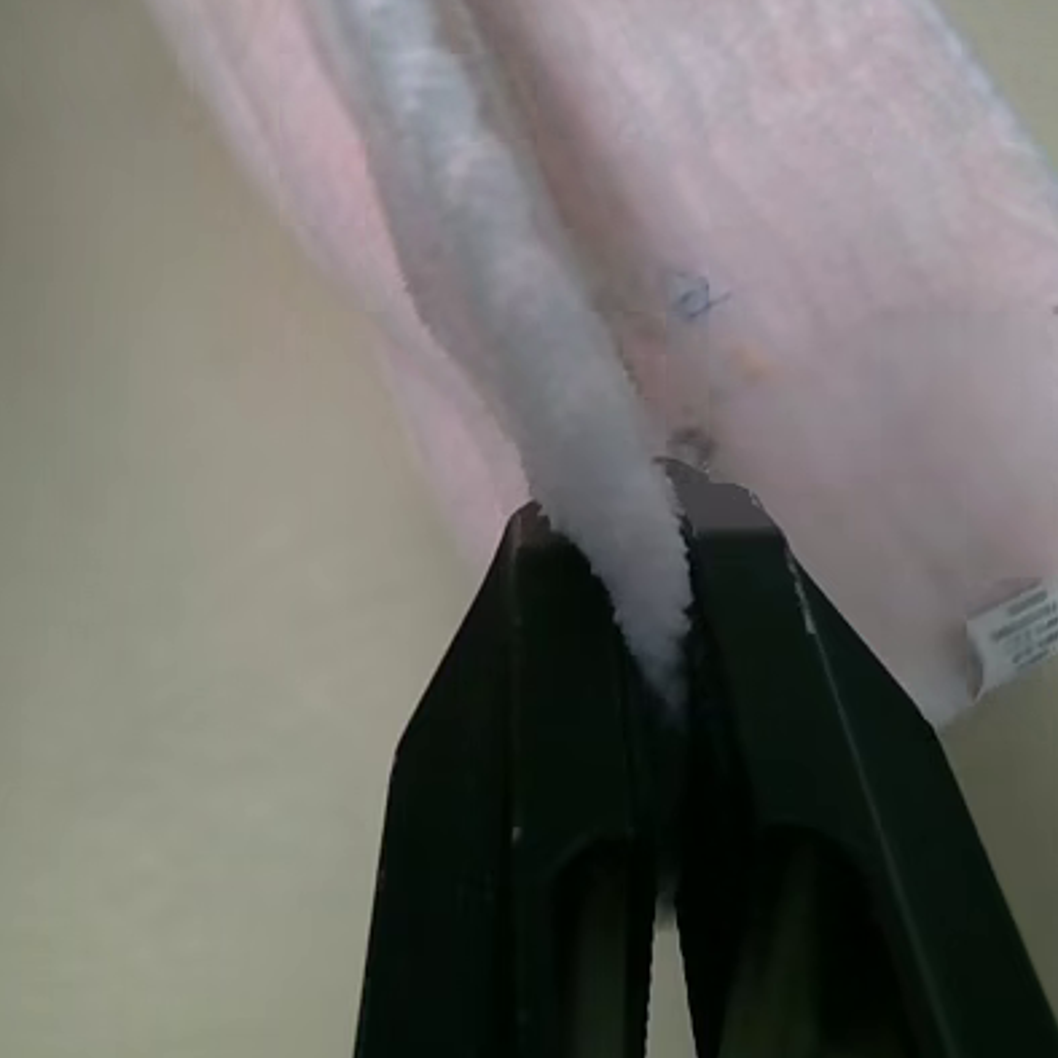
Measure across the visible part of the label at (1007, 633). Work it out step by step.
True size ≈ 1.1 cm
Opposite edges: (991, 606), (1027, 666)
Apparent size = √((1027 - 991)² + (666 - 606)²) = 70 px
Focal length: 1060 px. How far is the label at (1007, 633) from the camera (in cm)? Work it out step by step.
Depth = focal length · true size / apparent size = 1060 · 1.1 / 70 = 16.7 cm
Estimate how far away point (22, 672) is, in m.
0.156
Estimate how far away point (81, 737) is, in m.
0.154
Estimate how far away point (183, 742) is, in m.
0.156
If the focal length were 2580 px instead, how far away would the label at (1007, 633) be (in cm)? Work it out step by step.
Depth = focal length · true size / apparent size = 2580 · 1.1 / 70 = 40.5 cm
